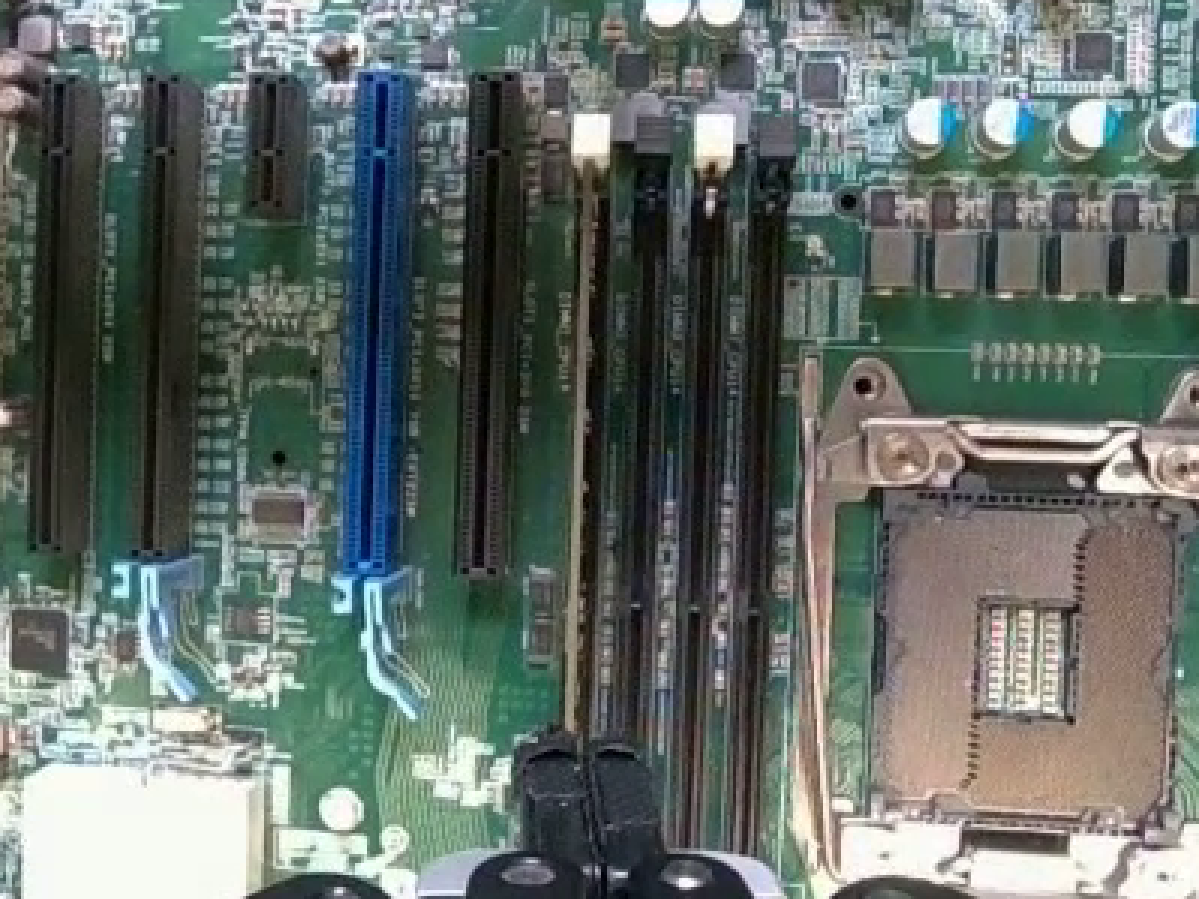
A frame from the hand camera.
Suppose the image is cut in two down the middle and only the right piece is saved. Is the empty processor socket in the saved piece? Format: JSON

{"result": "yes"}

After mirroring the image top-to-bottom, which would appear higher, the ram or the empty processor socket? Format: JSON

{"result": "the empty processor socket"}

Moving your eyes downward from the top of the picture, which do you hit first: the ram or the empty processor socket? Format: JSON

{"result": "the ram"}

